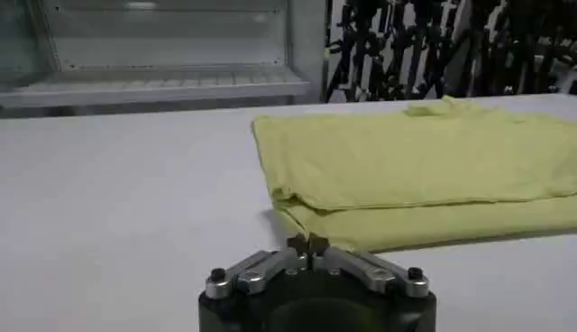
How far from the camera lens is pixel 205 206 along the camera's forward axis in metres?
0.28

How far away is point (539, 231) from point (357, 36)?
102.8 centimetres

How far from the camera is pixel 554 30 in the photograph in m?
1.21

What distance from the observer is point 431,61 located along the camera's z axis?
4.346ft

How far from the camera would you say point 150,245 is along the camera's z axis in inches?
9.10

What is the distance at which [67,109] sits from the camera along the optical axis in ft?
3.78

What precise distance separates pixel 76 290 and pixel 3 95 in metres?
0.98

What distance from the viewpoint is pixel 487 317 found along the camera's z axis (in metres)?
0.18

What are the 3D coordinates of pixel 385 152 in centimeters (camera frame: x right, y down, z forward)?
(12.3, -2.2, 38.2)

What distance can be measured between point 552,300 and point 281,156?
0.27 meters

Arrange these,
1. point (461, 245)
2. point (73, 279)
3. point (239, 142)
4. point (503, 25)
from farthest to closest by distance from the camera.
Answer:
point (503, 25), point (239, 142), point (461, 245), point (73, 279)

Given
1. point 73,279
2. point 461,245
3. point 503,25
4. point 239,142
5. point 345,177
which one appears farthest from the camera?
point 503,25

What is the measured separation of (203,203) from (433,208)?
0.22 m

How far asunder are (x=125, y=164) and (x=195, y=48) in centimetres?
101.3

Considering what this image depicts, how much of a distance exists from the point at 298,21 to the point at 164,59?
22.24 inches

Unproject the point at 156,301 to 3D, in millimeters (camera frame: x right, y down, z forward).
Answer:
(-84, 83, 187)

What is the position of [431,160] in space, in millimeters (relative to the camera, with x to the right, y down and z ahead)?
(174, -12, 364)

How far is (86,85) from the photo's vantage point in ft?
3.12

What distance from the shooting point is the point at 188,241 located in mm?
236

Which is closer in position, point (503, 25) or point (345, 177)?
point (345, 177)

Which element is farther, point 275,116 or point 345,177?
point 275,116

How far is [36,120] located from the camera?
0.47 meters

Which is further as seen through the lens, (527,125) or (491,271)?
(527,125)
